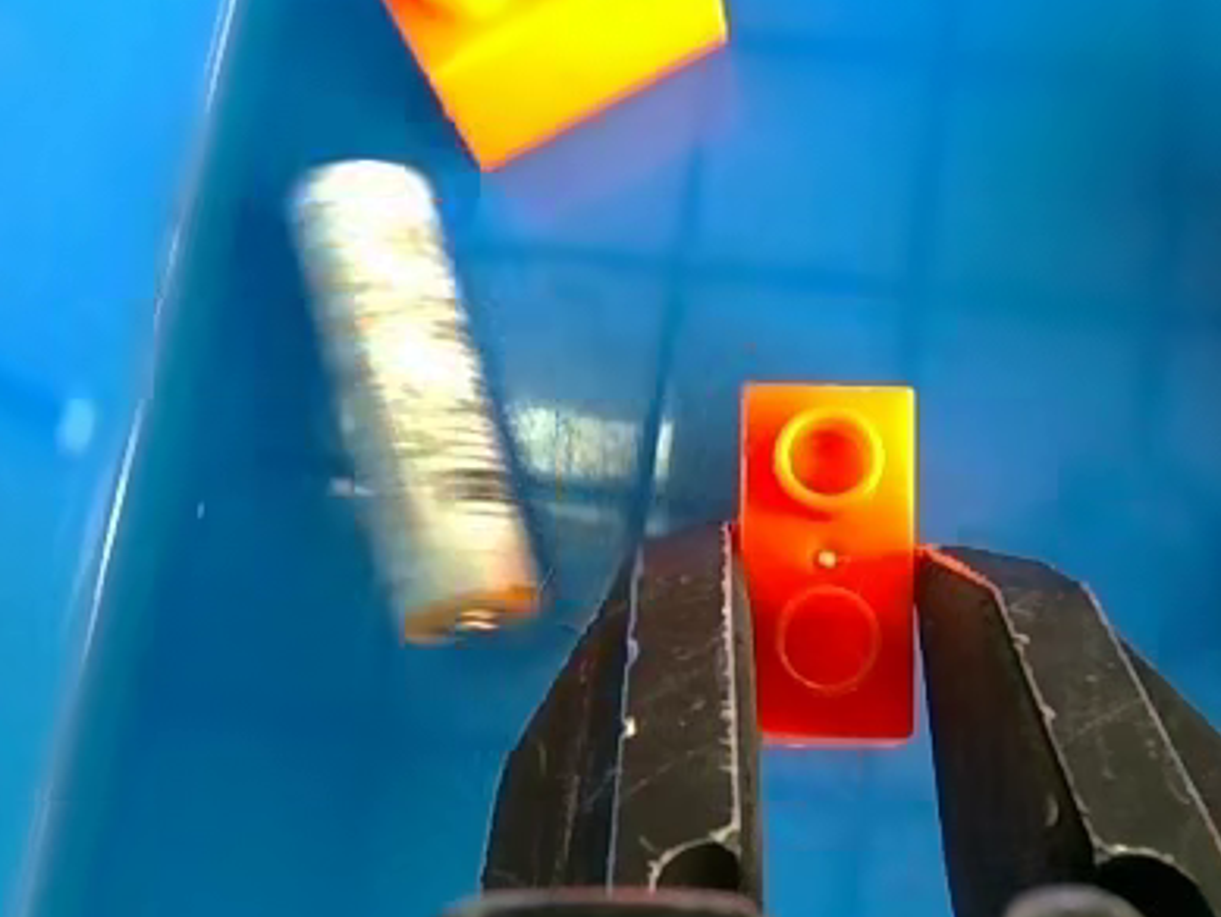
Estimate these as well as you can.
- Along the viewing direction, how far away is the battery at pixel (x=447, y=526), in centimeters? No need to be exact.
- 11 cm
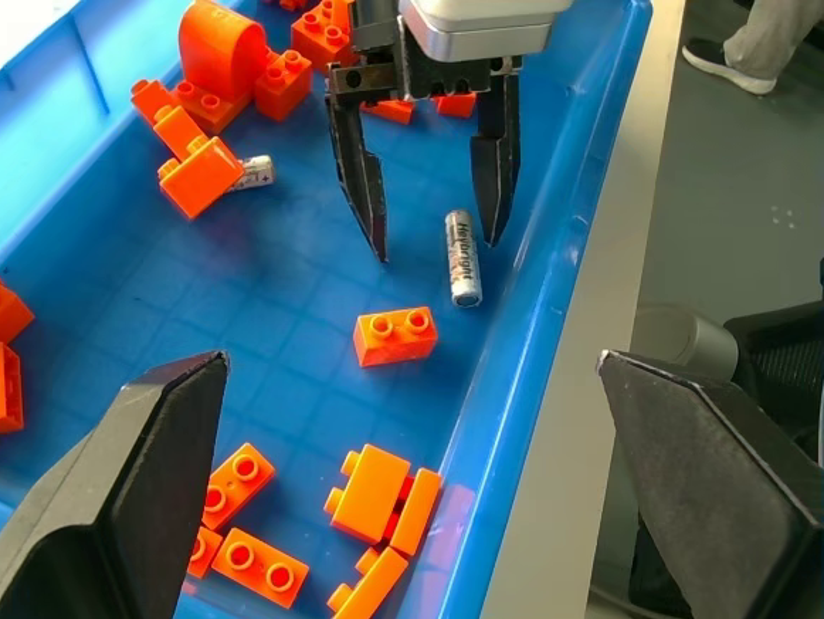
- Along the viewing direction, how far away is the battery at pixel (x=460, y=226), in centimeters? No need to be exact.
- 25 cm
